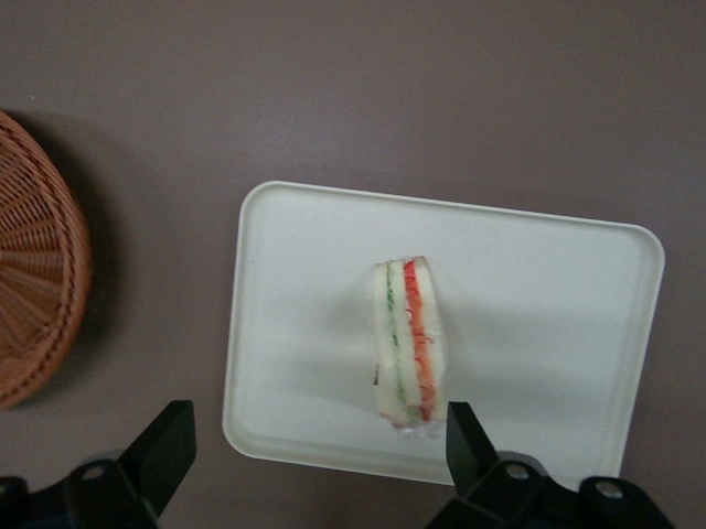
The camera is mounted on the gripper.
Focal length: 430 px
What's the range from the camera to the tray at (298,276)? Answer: Its depth is about 39.9 centimetres.
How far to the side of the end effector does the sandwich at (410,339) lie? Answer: From here, 5.6 centimetres right.
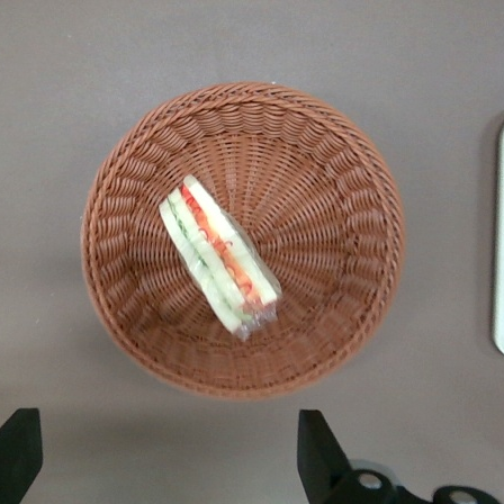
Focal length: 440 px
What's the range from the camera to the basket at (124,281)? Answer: Its depth is about 43.4 centimetres.
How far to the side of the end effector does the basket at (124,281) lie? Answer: From here, 6.7 centimetres left.
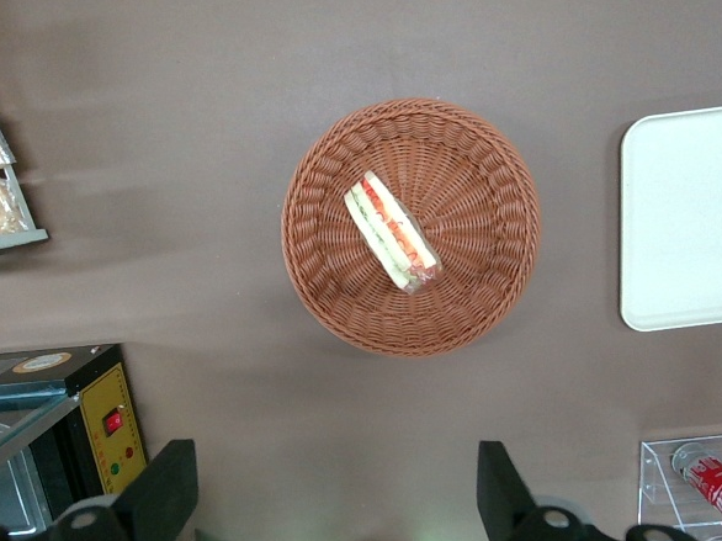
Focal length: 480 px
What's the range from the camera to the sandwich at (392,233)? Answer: Its depth is about 49.9 centimetres.
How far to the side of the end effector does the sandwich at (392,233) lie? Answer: From here, 3.1 centimetres right.
